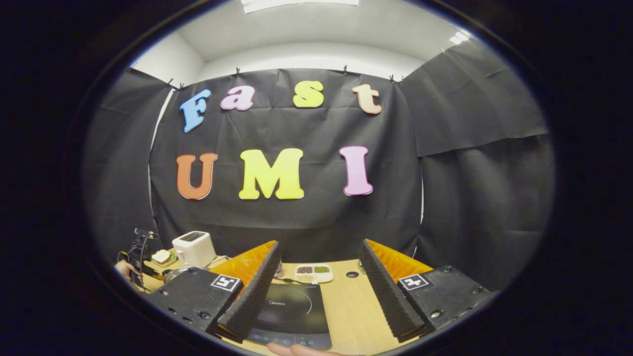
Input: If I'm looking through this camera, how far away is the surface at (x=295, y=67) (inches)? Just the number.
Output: 38
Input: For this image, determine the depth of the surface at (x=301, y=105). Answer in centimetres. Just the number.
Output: 90
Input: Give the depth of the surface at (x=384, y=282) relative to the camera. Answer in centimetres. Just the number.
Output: 8
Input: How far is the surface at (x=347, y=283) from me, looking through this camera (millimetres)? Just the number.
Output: 500
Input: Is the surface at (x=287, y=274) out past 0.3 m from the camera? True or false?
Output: true
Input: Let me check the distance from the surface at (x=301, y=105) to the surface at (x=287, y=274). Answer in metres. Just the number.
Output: 1.06
